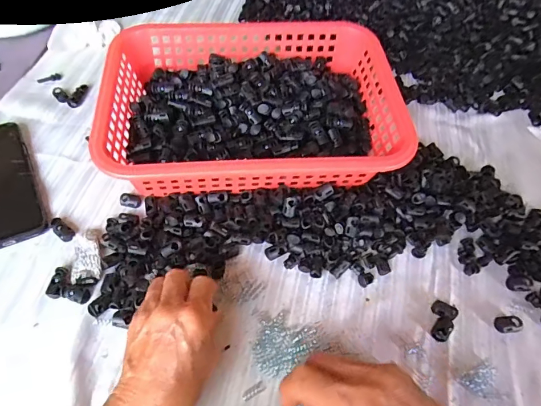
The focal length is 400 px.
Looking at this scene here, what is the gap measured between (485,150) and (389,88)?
0.149m

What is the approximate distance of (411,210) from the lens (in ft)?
1.335

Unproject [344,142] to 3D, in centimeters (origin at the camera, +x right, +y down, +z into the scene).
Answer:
(7.6, -6.3, 42.7)

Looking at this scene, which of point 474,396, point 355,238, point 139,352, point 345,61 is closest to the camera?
point 139,352

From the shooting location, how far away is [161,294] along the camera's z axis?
12.00 inches

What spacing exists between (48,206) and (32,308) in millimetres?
105

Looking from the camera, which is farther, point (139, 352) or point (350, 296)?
point (350, 296)

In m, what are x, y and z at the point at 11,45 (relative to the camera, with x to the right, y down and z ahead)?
(-0.357, -0.216, 0.530)

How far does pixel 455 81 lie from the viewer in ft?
1.721

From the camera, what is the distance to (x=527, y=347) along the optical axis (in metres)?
0.365

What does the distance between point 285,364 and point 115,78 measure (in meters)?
0.321

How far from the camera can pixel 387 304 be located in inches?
14.65

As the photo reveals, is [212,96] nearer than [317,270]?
No

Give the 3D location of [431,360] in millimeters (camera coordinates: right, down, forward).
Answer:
(134, 132, 348)

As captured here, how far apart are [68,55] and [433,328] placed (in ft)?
1.765

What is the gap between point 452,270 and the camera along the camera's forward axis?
0.397 metres

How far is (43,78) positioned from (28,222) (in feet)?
0.717

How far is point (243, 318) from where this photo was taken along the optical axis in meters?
0.357

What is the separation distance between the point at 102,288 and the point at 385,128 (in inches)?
12.31

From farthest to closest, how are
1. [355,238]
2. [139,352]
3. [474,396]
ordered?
1. [355,238]
2. [474,396]
3. [139,352]

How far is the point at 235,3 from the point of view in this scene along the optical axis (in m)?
0.611

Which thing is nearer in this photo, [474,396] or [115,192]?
[474,396]

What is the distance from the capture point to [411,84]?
531mm
